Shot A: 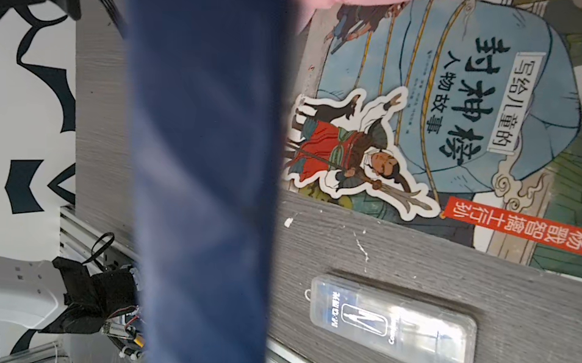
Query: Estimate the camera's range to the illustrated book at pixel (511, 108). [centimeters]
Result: The illustrated book at pixel (511, 108) sits 28.5 cm from the camera.
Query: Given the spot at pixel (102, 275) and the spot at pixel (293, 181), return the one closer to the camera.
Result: In the depth comparison of the spot at pixel (102, 275) and the spot at pixel (293, 181), the closer one is the spot at pixel (293, 181).
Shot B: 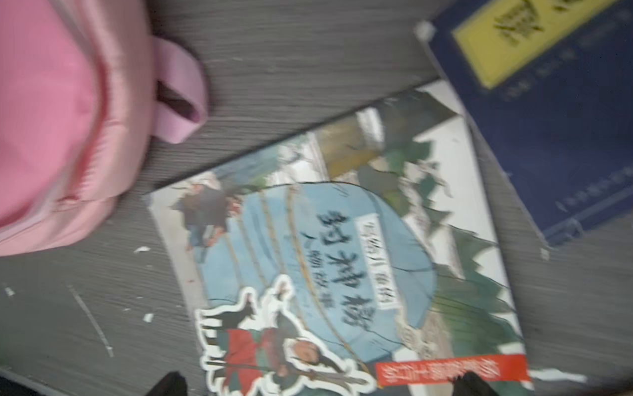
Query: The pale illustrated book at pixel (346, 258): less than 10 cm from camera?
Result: no
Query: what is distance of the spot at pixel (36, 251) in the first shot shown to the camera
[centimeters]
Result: Measured from the camera, the spot at pixel (36, 251) in the first shot shown is 76.7 cm away.
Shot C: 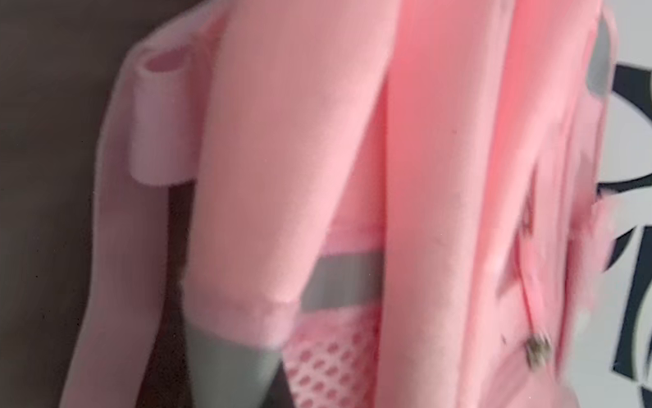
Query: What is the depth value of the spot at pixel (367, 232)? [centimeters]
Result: In camera coordinates, the spot at pixel (367, 232) has a depth of 9.6 cm.
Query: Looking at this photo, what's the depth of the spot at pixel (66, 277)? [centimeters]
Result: The camera is separated from the spot at pixel (66, 277) by 11.9 cm.
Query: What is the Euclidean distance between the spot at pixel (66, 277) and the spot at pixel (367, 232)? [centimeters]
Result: Measured point to point, the spot at pixel (66, 277) and the spot at pixel (367, 232) are 6.9 cm apart.
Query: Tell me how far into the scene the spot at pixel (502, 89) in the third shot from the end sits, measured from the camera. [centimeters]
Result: The depth of the spot at pixel (502, 89) in the third shot from the end is 28.8 cm.
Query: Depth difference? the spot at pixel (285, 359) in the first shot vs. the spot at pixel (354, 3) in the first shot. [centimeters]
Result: Relative to the spot at pixel (354, 3) in the first shot, the spot at pixel (285, 359) in the first shot is further back by 8.8 cm.
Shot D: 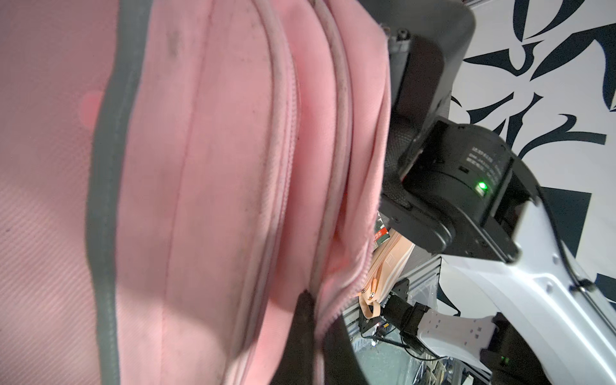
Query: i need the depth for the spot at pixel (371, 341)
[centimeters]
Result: From where the picture was taken, the spot at pixel (371, 341) is about 55.4 cm away.
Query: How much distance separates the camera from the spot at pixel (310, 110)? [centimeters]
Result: Judging by eye, the spot at pixel (310, 110) is 7.0 cm from the camera.
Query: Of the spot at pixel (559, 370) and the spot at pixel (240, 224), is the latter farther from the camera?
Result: no
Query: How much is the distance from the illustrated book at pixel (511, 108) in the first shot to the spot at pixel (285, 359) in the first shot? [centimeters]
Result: The 3D distance between the illustrated book at pixel (511, 108) in the first shot and the spot at pixel (285, 359) in the first shot comes to 28.7 cm.
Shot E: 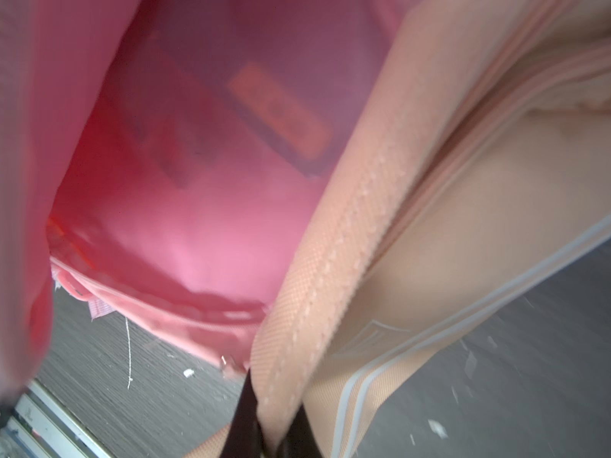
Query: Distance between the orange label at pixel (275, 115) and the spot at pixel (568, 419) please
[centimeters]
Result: Between the orange label at pixel (275, 115) and the spot at pixel (568, 419), the distance is 30.6 cm.
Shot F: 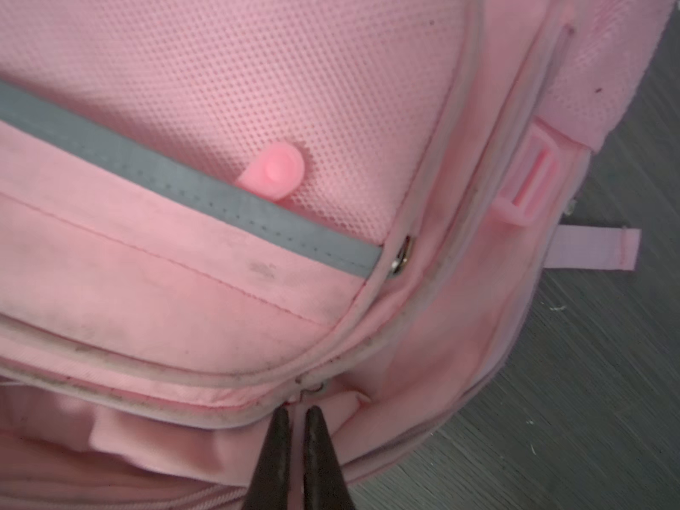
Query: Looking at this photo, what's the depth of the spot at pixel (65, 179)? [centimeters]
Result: The spot at pixel (65, 179) has a depth from the camera of 6.4 cm.
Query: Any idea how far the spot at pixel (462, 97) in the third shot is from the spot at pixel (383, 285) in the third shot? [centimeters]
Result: The distance from the spot at pixel (462, 97) in the third shot to the spot at pixel (383, 285) in the third shot is 3.2 cm.
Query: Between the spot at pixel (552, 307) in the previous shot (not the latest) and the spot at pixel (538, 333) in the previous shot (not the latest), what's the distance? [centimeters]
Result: The spot at pixel (552, 307) in the previous shot (not the latest) and the spot at pixel (538, 333) in the previous shot (not the latest) sit about 2.2 cm from each other.
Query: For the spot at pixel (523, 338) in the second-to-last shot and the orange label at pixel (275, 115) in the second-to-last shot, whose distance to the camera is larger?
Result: Comparing the orange label at pixel (275, 115) in the second-to-last shot and the spot at pixel (523, 338) in the second-to-last shot, the more distant object is the spot at pixel (523, 338) in the second-to-last shot.
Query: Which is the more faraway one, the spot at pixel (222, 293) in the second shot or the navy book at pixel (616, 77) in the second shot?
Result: Checking the spot at pixel (222, 293) in the second shot against the navy book at pixel (616, 77) in the second shot, the farther from the camera turns out to be the spot at pixel (222, 293) in the second shot.
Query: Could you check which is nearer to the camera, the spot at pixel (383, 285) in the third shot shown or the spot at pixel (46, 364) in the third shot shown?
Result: When the spot at pixel (383, 285) in the third shot shown and the spot at pixel (46, 364) in the third shot shown are compared by distance to the camera, the closer is the spot at pixel (383, 285) in the third shot shown.
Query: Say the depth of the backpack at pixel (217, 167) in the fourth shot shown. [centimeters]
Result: The z-distance from the camera to the backpack at pixel (217, 167) in the fourth shot shown is 7.3 cm.
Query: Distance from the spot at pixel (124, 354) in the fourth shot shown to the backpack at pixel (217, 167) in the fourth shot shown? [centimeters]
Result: The distance separating the backpack at pixel (217, 167) in the fourth shot shown and the spot at pixel (124, 354) in the fourth shot shown is roughly 8.6 cm.
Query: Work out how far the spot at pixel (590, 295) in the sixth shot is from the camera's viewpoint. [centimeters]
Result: The z-distance from the camera to the spot at pixel (590, 295) in the sixth shot is 21.5 cm.
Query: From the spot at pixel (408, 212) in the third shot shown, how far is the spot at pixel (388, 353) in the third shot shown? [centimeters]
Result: distance from the spot at pixel (408, 212) in the third shot shown to the spot at pixel (388, 353) in the third shot shown is roughly 2.3 cm
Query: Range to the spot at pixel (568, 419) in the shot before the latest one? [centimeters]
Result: Relative to the camera, the spot at pixel (568, 419) in the shot before the latest one sits at a depth of 22.0 cm.
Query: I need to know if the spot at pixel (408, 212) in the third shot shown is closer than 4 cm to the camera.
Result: no
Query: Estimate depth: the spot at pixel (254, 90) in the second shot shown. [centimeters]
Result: The spot at pixel (254, 90) in the second shot shown sits 22.1 cm from the camera.
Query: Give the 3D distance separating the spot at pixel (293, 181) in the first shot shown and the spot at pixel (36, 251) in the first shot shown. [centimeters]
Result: The real-world distance between the spot at pixel (293, 181) in the first shot shown and the spot at pixel (36, 251) in the first shot shown is approximately 65.3 cm.
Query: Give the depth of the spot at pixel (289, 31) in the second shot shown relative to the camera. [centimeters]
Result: The spot at pixel (289, 31) in the second shot shown is at a depth of 20.5 cm.
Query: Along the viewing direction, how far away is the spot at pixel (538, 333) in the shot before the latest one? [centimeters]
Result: The image puts the spot at pixel (538, 333) in the shot before the latest one at a depth of 22.7 cm.
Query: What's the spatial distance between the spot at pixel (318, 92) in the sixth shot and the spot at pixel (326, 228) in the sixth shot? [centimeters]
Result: Straight-line distance, the spot at pixel (318, 92) in the sixth shot to the spot at pixel (326, 228) in the sixth shot: 3.0 cm.
